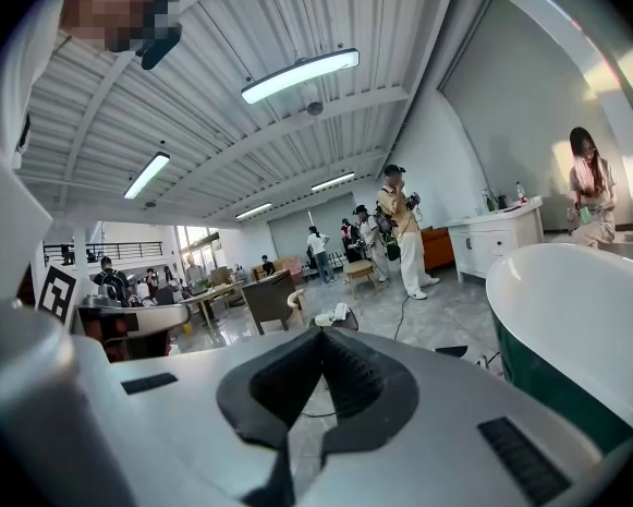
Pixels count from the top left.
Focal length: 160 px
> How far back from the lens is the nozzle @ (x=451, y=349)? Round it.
65 cm
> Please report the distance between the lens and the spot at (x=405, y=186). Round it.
351 cm
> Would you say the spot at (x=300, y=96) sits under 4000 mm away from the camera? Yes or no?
yes
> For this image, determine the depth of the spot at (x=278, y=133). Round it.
204 cm
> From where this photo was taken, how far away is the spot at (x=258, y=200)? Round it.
434 cm
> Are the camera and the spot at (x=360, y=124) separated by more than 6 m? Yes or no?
no
